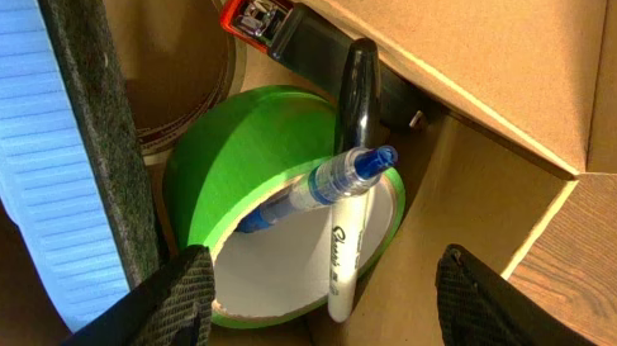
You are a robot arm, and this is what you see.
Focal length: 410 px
Query: Is the blue pen less than 0.012 m from where the fingers end? Answer in JSON.
Result: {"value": false}
Query: Along the gripper's forward direction, how far do the fingertips have left to the green tape roll, in metres? Answer in JSON.
Result: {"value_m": 0.052}
Query: gripper to the green tape roll: go left or go right? Answer in JSON.
Result: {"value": "left"}
